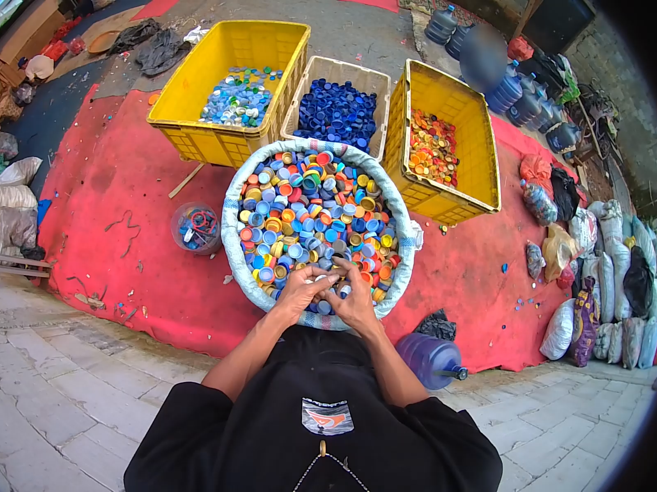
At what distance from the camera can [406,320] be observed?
1.376 m

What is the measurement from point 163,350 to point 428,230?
1.672 metres

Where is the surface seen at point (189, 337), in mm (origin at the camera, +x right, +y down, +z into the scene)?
(-771, 523, 1198)

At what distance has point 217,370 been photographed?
14.28 inches

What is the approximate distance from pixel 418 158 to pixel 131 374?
1496mm

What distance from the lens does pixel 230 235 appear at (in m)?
0.520

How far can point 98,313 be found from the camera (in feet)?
3.495

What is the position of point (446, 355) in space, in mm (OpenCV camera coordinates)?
(568, 505, 1011)

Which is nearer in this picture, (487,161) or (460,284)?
(487,161)

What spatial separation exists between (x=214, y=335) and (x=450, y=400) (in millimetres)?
1302

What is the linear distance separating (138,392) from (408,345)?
1.245 meters

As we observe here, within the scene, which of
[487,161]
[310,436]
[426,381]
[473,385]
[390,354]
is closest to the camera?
[310,436]

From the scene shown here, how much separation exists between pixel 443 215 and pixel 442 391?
2.973 ft

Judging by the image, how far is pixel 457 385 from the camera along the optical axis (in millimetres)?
1142

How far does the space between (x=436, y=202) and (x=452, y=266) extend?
796 millimetres

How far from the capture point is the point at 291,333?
1.805 ft

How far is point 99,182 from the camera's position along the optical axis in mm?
1126

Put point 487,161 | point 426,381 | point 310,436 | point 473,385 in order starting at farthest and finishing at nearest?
point 473,385, point 426,381, point 487,161, point 310,436

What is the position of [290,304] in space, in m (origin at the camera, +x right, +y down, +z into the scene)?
(-0.065, 0.101, 0.425)

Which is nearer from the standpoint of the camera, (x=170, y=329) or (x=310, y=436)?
(x=310, y=436)

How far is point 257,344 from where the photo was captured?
397mm

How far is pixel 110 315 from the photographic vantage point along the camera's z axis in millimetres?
1105

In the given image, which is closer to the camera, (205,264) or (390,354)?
(390,354)
